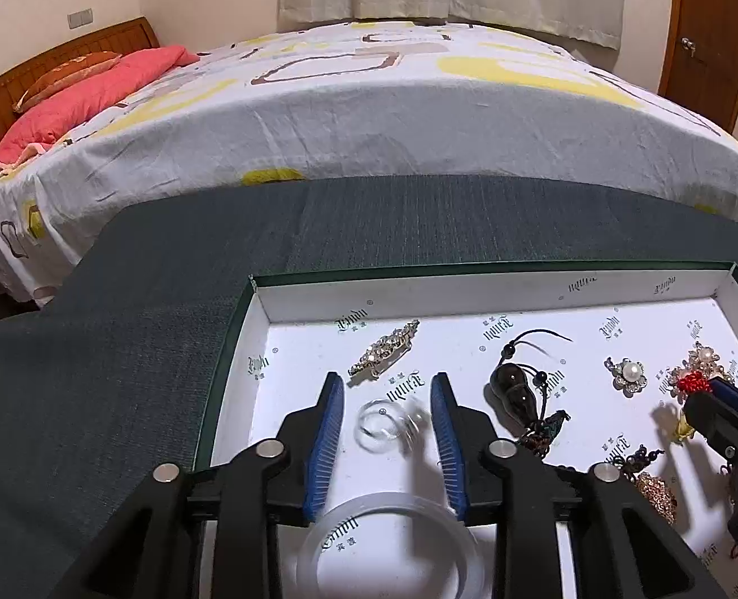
Input: Tell me how far into the scene the pearl flower at pixel (628, 377) sits, measured from the camera. Roughly is fine.
Output: 6 inches
Input: Work out how much farther the bed at pixel (388, 103) lies from the camera than the rhinestone brooch at pixel (385, 354) does. Roughly is fine.
Output: 6 inches
Input: Estimate the camera's range to point (91, 258). Roughly is fine.
Output: 11 inches
